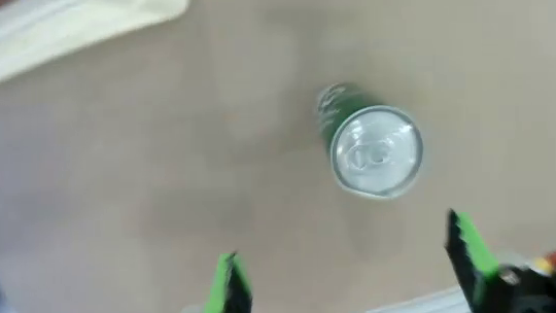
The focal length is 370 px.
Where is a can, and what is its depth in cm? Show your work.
Location: (373, 141)
Endpoints: (329, 153), (414, 124)
Apparent size = √((414 - 329)² + (153 - 124)²) = 90 px
Actual size ≈ 4.8 cm
Distance from the camera = focal length · actual size / apparent size = 370 · 4.8 / 90 = 19.7 cm
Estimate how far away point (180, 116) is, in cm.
31.5
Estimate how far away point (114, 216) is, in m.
0.331
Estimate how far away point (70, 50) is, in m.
0.290
